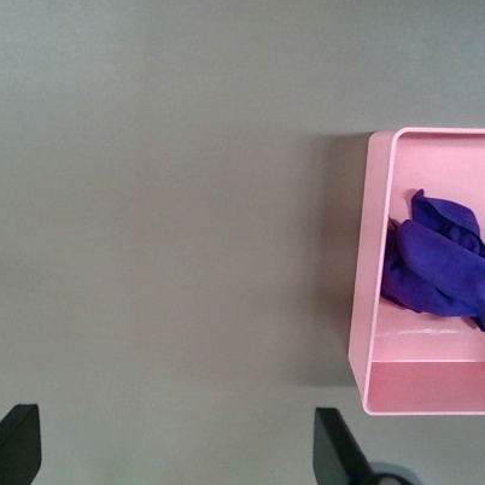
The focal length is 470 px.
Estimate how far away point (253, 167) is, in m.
0.550
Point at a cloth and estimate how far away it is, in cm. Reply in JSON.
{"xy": [442, 270], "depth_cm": 52.5}
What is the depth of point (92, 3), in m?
0.500
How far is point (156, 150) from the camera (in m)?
0.544
